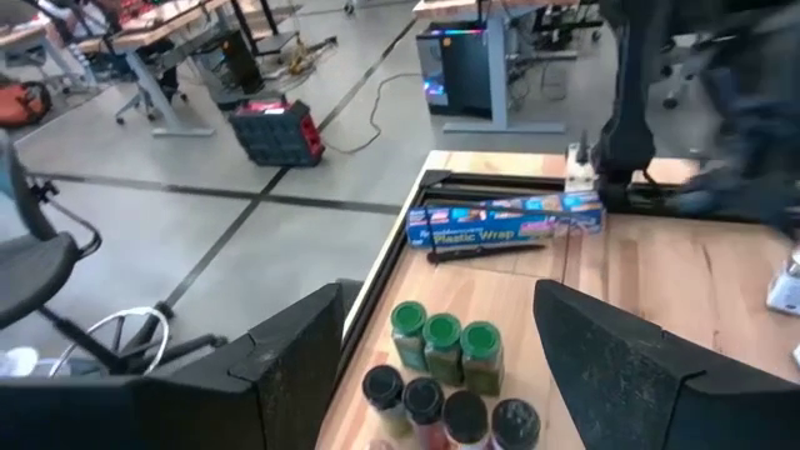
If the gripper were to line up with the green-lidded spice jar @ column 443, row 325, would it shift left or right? right
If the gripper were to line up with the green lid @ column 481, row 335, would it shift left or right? right
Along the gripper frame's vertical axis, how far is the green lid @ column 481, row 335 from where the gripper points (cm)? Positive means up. -21.1
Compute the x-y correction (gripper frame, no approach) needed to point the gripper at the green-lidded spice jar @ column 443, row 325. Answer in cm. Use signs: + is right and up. (3.6, -21.1)
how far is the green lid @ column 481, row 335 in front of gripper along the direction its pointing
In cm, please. 28.8
